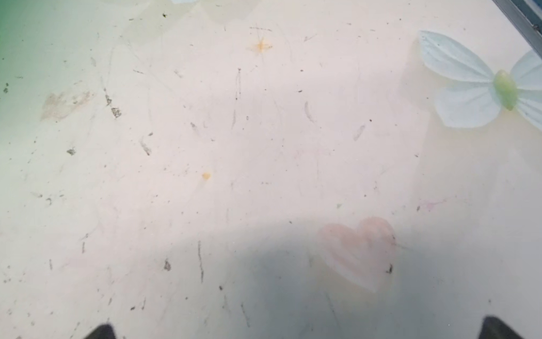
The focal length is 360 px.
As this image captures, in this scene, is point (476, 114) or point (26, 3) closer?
point (476, 114)

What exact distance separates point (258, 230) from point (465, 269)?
0.096 meters

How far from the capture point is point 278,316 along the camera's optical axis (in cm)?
16.1

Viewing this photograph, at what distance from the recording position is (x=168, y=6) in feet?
0.922

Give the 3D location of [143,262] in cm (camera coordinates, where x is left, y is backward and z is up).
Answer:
(5.8, -17.7, -4.0)

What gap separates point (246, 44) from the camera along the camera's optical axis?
25.2 cm

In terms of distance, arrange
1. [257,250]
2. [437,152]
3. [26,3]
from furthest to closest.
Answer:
[26,3] → [437,152] → [257,250]

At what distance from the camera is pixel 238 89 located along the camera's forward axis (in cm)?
23.0

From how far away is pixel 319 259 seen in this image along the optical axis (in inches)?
6.76

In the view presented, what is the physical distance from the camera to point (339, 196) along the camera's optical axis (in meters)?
0.187

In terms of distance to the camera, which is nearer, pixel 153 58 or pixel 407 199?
pixel 407 199

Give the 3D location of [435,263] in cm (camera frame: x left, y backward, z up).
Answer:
(-7.6, -16.7, -4.0)

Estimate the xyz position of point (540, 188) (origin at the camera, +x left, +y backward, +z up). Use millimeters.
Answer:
(-141, -182, -9)

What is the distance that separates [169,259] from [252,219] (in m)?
0.042

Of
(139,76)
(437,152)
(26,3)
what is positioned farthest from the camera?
(26,3)

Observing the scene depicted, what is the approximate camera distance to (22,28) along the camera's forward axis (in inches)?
10.95

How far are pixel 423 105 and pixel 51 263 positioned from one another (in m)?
0.213

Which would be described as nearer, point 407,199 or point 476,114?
point 407,199

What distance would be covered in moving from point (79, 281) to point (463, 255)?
17.6 cm

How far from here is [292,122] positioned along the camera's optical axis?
0.214 metres

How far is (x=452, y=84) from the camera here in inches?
8.72

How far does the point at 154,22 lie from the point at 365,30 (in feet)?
0.524

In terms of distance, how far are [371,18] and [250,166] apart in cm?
14.9
